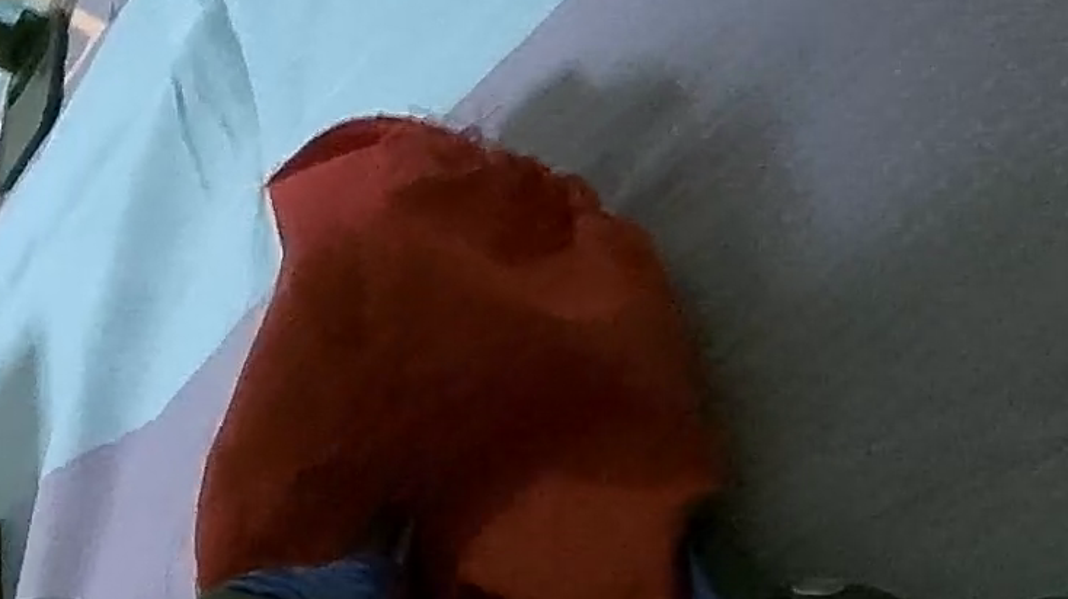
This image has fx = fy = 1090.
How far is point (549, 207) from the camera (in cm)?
14.3
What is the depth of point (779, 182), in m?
0.177
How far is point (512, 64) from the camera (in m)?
0.239
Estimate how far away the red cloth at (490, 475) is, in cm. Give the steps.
Actual size: about 6.4 cm
Opposite edges: (207, 467), (716, 483)
Size in pixels = sqrt((716 - 207)^2 + (483 - 467)^2) = 509 px
Distance from the camera = focal length * actual size / size in pixels = 1090 * 6.4 / 509 = 13.7 cm
